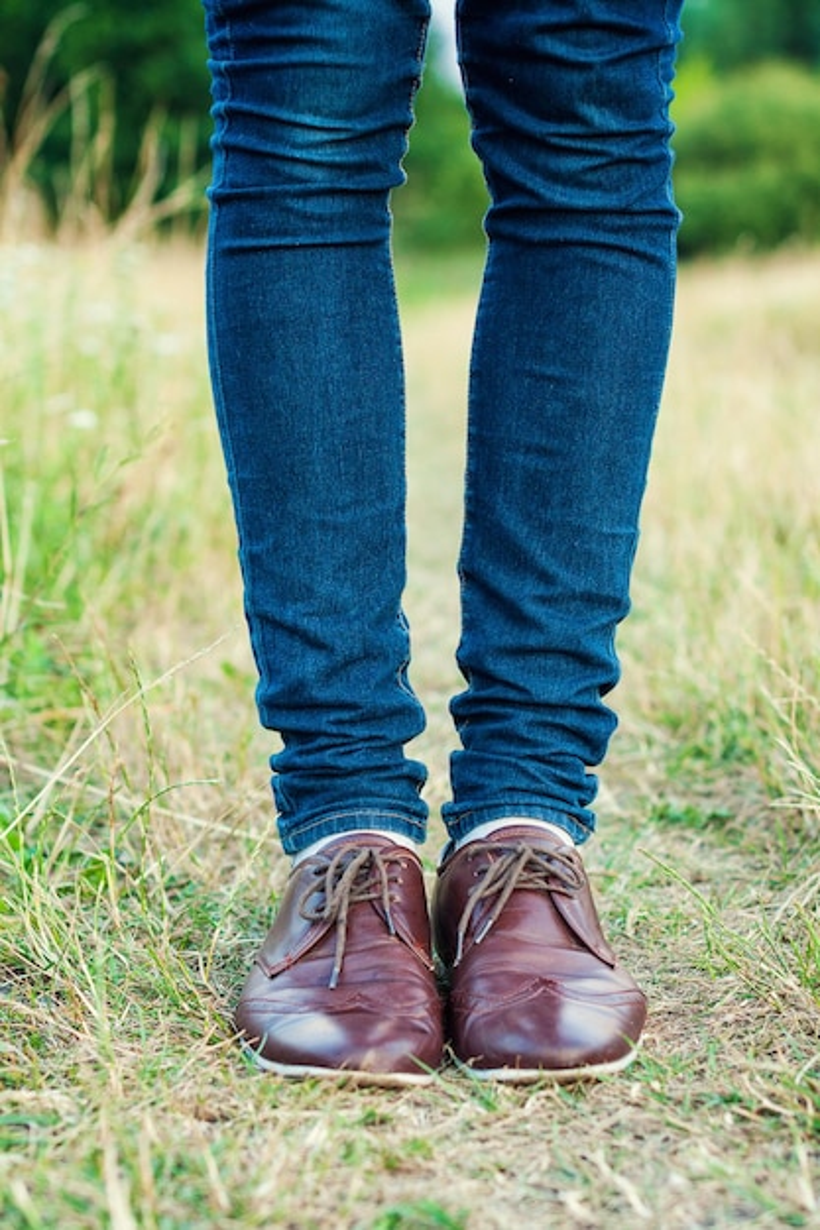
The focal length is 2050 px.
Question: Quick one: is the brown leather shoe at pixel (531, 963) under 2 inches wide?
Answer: No

